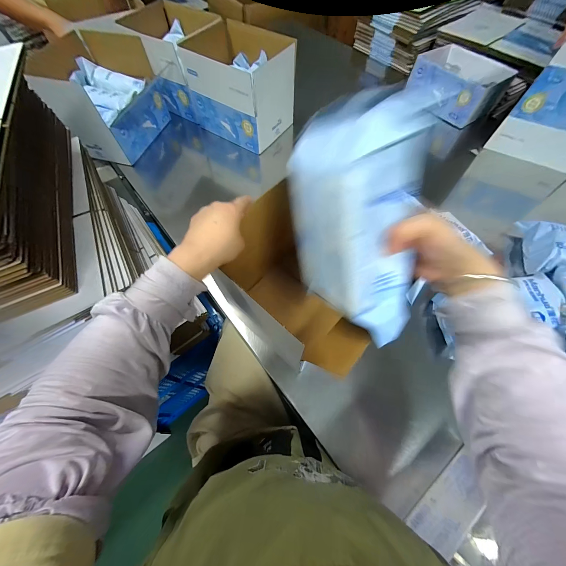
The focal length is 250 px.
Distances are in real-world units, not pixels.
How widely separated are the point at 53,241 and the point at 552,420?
0.562 m

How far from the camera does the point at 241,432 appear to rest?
469mm

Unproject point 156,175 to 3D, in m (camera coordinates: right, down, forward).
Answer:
(-0.420, -0.356, 0.830)

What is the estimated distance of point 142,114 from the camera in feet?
2.349

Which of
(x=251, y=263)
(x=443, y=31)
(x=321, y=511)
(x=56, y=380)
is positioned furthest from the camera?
(x=443, y=31)

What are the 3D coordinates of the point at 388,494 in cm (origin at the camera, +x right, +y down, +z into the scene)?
(17.8, 35.7, 42.1)

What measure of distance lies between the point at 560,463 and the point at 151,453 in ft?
3.738

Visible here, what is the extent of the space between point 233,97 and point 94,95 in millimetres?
396

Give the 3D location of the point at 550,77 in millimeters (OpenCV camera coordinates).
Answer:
(606, -465, 566)

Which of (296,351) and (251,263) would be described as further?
(251,263)

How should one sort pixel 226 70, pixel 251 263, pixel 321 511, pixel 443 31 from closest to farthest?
pixel 321 511, pixel 251 263, pixel 226 70, pixel 443 31

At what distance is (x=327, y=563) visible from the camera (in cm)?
13.7

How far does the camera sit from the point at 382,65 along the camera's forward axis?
1020mm

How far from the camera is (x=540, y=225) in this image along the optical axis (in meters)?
0.564

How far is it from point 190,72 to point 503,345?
0.869 metres

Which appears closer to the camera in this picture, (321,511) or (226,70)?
(321,511)

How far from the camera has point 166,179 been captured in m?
0.871

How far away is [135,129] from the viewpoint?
70.8 cm

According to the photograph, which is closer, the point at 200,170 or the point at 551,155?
the point at 551,155

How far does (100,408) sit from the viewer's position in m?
0.232

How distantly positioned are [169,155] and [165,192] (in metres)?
0.125

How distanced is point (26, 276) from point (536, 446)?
50.4 centimetres

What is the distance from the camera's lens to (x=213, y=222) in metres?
0.312
